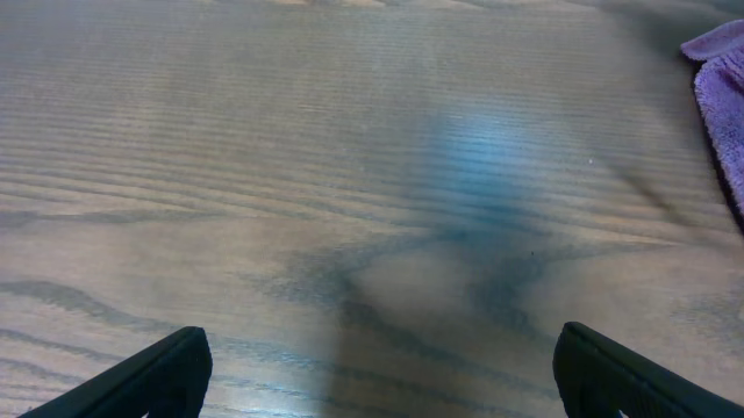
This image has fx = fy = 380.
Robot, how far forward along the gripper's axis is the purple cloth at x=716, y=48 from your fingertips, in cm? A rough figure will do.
20 centimetres.
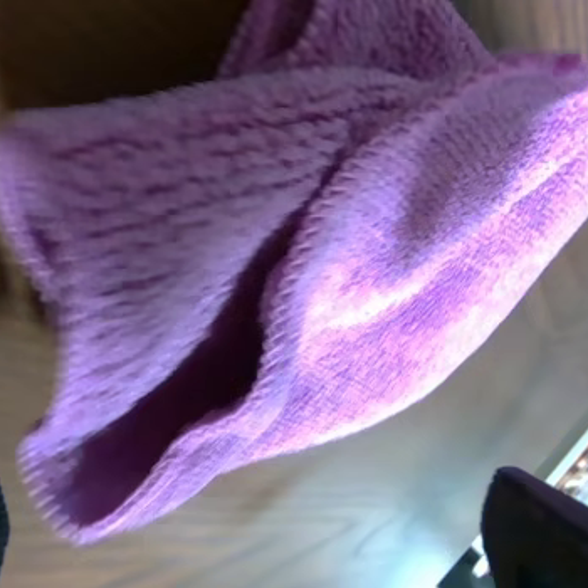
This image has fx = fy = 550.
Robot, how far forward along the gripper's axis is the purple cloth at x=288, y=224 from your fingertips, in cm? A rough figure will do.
2 centimetres.
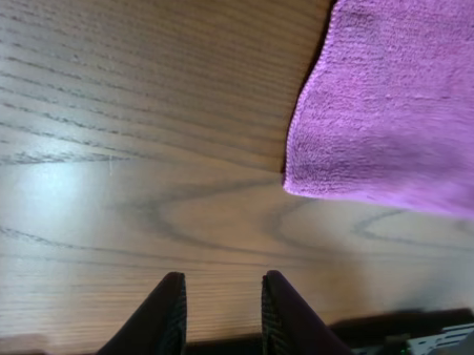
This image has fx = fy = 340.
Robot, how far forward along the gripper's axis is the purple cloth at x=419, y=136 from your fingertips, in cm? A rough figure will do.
17 centimetres.
